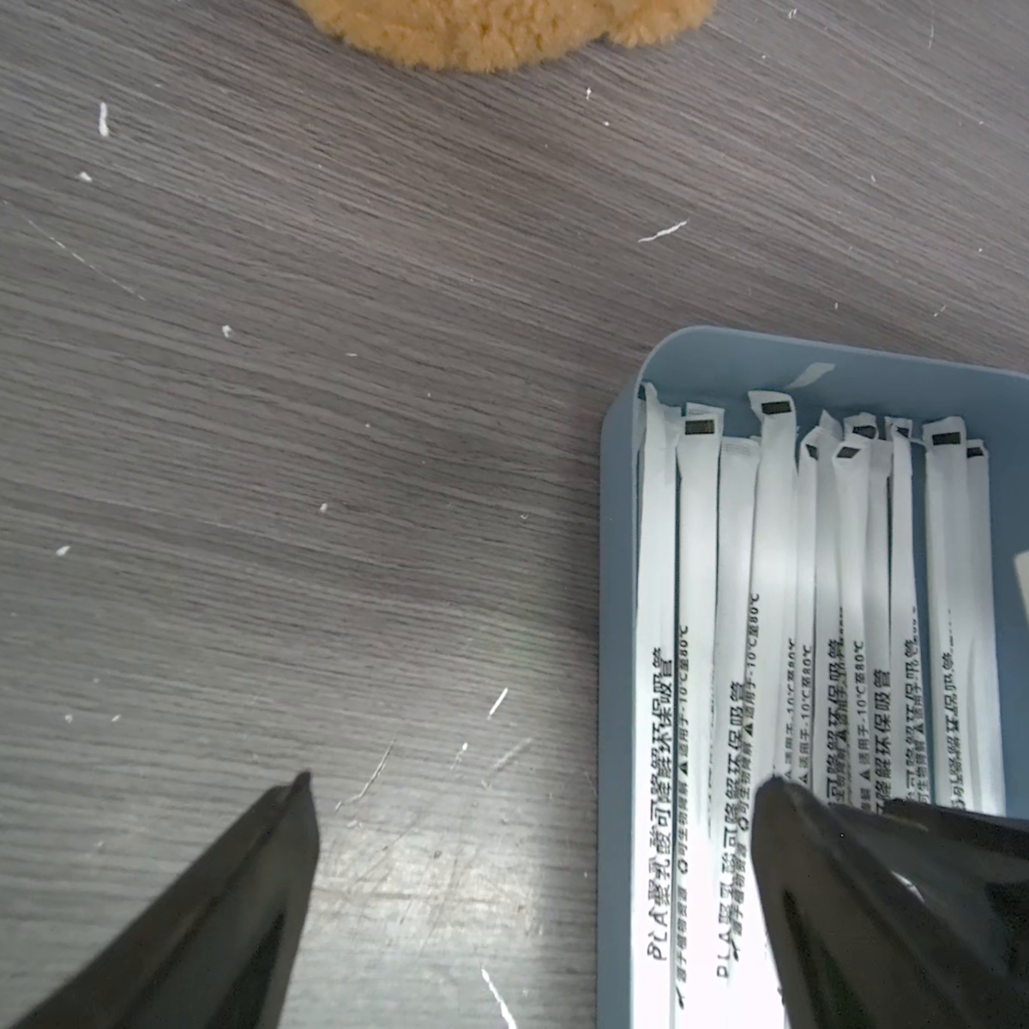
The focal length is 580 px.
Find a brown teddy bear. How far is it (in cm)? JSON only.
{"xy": [425, 33], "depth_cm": 18.3}
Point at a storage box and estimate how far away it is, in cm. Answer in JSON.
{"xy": [706, 366], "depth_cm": 19.6}
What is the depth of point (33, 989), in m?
0.148
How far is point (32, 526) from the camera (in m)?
0.157
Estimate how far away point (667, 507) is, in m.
0.203
